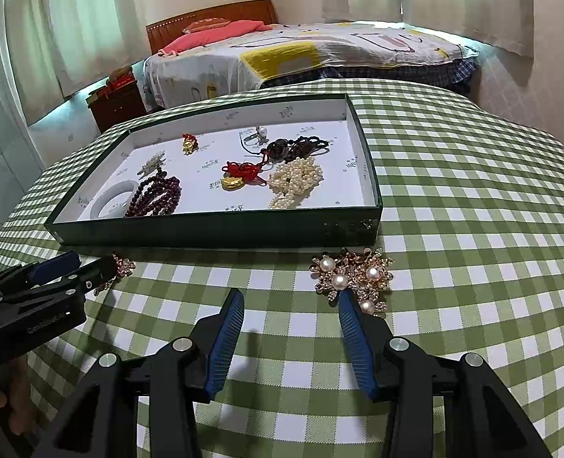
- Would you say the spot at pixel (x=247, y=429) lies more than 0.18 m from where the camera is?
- no
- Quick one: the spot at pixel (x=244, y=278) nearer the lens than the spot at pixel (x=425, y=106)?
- yes
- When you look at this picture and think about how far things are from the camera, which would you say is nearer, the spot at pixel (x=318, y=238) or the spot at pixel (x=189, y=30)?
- the spot at pixel (x=318, y=238)
